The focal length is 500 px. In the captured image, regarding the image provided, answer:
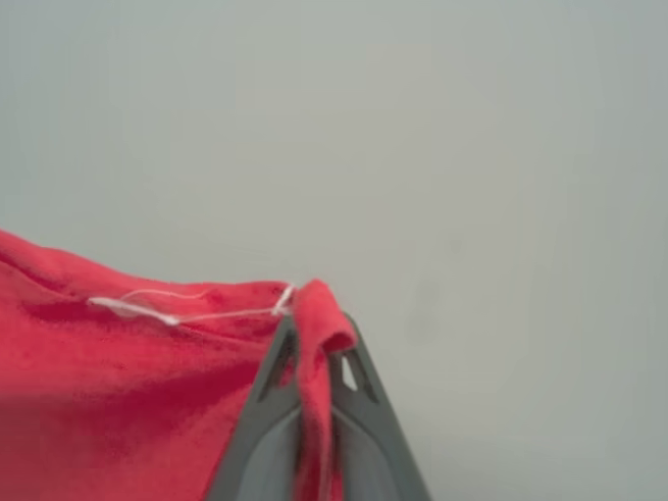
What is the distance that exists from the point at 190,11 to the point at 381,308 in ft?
1.221

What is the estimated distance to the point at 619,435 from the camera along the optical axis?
49.1 cm

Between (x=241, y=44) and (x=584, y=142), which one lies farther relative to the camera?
(x=241, y=44)

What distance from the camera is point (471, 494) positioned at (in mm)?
576

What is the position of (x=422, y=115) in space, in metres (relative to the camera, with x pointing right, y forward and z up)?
(0.079, 0.468, 0.121)

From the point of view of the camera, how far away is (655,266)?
0.435m

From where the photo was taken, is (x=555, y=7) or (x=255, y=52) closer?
(x=555, y=7)

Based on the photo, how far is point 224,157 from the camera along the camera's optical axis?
0.562m

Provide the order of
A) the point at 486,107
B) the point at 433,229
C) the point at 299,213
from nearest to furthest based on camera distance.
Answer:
the point at 486,107 → the point at 433,229 → the point at 299,213

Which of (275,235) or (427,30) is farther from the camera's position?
(275,235)

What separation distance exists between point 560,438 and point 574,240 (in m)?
0.211

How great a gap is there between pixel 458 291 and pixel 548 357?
105 millimetres

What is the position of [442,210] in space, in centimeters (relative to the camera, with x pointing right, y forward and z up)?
(10.1, 48.7, 3.7)

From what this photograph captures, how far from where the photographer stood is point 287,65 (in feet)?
1.648

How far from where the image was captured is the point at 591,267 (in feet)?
1.487

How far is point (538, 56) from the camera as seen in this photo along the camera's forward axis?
1.381 feet

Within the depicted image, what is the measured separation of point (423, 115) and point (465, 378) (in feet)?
0.888

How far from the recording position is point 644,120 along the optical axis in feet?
1.335

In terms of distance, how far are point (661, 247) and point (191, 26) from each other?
0.490 meters

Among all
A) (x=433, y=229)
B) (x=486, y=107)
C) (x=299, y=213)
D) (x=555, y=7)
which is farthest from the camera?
(x=299, y=213)

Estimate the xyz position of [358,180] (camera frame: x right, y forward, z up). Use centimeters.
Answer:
(2.3, 51.1, 7.0)

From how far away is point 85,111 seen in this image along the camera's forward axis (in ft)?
2.040

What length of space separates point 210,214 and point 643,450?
1.686 ft
